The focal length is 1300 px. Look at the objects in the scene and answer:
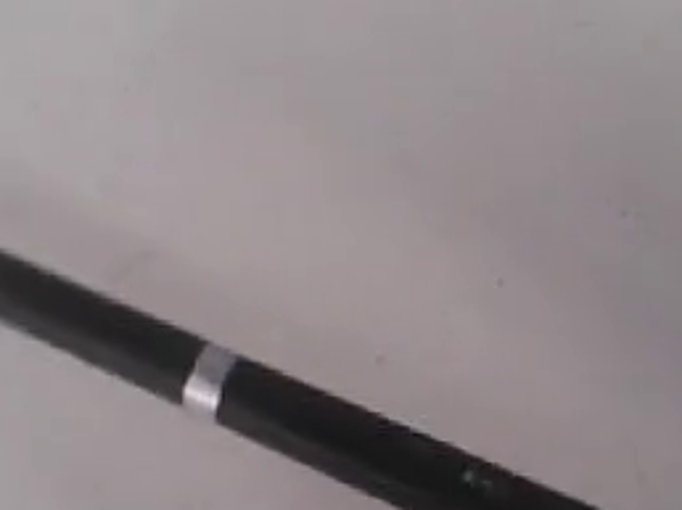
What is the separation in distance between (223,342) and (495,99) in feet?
0.199

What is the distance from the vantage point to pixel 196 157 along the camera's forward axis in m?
0.218

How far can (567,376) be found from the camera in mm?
203

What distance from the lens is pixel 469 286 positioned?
0.685 ft

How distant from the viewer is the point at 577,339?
0.673ft

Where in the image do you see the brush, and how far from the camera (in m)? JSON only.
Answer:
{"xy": [329, 429], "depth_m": 0.170}

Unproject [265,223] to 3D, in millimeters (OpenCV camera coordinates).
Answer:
(-12, -5, 214)

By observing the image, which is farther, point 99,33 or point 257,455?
point 99,33

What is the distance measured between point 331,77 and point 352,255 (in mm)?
32

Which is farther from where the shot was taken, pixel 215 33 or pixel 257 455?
pixel 215 33

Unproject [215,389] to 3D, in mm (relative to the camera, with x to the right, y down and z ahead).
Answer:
(-17, 18, 171)

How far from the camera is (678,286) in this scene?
0.206 meters

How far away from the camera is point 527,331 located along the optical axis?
0.676 feet

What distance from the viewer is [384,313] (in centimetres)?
20.8

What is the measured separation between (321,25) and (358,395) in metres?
0.065

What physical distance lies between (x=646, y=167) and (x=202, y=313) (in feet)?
0.249

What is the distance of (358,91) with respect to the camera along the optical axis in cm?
22.0
